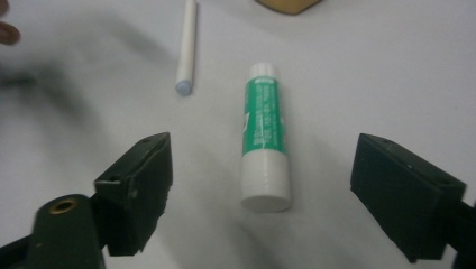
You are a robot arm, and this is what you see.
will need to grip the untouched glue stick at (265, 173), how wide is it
0.022 meters
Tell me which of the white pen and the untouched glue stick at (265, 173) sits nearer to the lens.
The untouched glue stick
